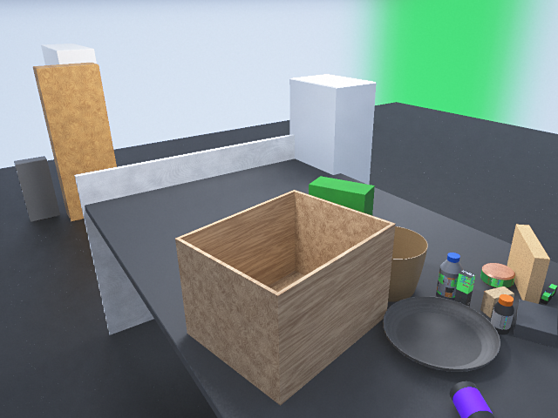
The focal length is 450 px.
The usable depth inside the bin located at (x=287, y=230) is 25.1cm.
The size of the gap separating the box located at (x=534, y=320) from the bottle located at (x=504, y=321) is 0.9cm.
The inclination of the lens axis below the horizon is 24°.
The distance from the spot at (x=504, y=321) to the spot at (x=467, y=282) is 11.9cm.
